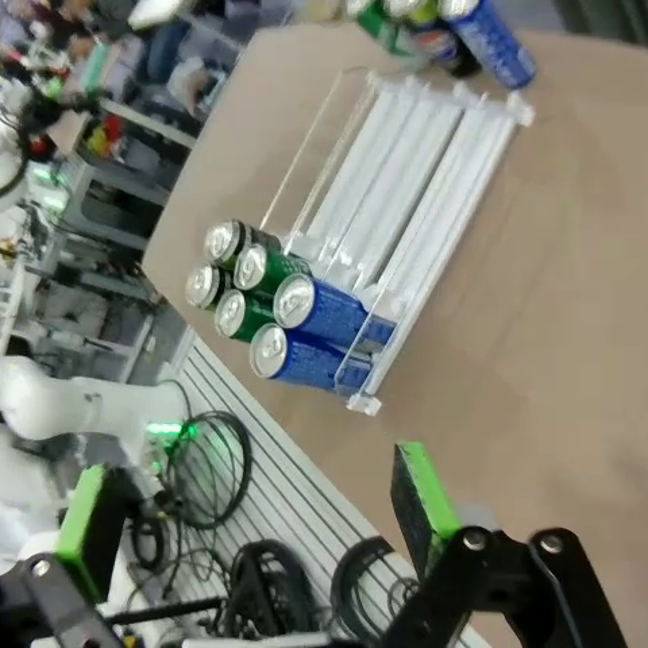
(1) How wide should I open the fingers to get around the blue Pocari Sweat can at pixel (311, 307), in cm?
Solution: Approximately 4.8 centimetres.
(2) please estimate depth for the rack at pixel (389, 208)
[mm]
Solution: Approximately 558 millimetres.
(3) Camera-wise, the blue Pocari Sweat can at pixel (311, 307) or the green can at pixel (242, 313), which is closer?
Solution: The blue Pocari Sweat can.
